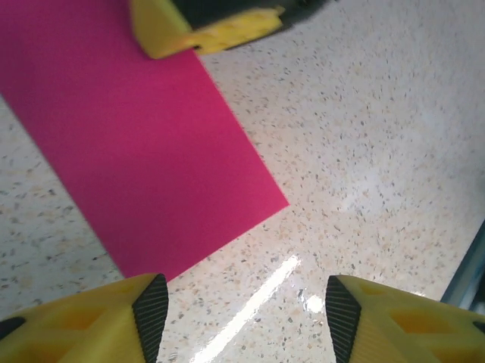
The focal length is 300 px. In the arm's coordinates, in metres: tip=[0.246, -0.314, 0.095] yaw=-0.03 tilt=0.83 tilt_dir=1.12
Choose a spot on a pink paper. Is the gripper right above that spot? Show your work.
Pink paper: at (148, 150)
Spot straight below the gripper: (187, 276)
Error right in the image ≈ -0.028 m
Error up in the image ≈ 0.067 m
Image right, in the arm's axes = (cos(yaw), sin(yaw)) = (cos(-0.03), sin(-0.03)) = (1.000, -0.030)
Image up, in the arm's axes = (-sin(yaw), cos(yaw)) = (0.030, 1.000)
Move = error right × image right + error up × image up = -0.028 × (1.000, -0.030) + 0.067 × (0.030, 1.000) = (-0.026, 0.068) m
Target = tip + move = (0.246, -0.314) + (-0.026, 0.068) = (0.220, -0.246) m
Length of the move = √((-0.026)² + 0.068²) = 0.073 m
Lined up (within 0.02 m)? 0.073 ≥ 0.02, so no
